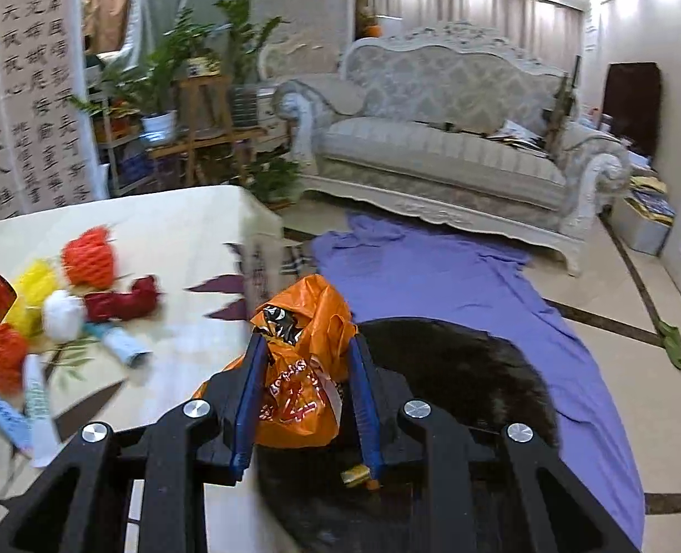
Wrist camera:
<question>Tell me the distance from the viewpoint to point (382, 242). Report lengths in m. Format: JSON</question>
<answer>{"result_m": 1.58}</answer>
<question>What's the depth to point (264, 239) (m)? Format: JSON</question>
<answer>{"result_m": 0.51}</answer>
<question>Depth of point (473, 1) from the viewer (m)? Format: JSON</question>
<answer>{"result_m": 3.77}</answer>
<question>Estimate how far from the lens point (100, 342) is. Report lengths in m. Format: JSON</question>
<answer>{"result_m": 0.22}</answer>
